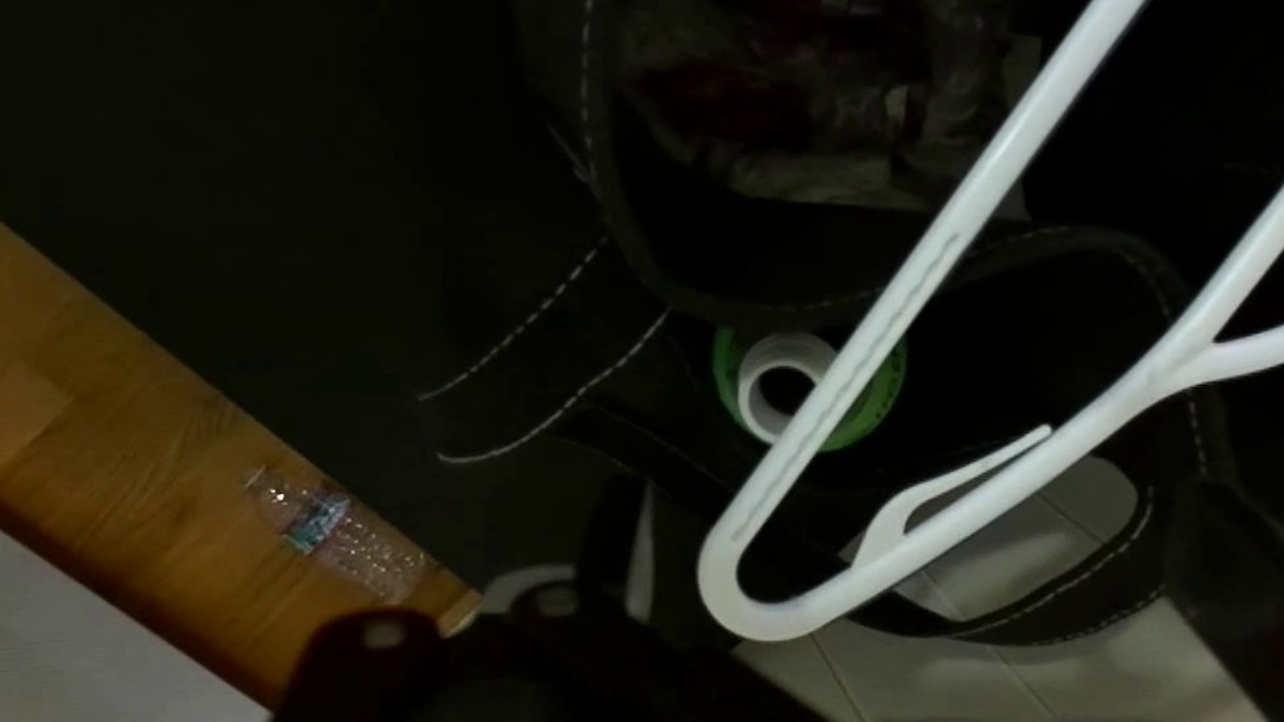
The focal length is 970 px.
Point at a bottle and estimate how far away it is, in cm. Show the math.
Location: (315, 514)
Edge pixels: (247, 478), (418, 579)
Size in pixels = sqrt((418 - 247)^2 + (579 - 478)^2) = 199 px
Actual size ≈ 20.1 cm
Depth = focal length * actual size / size in pixels = 970 * 20.1 / 199 = 98.0 cm
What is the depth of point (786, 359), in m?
0.272
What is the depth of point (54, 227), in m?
0.460
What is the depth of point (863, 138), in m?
0.478
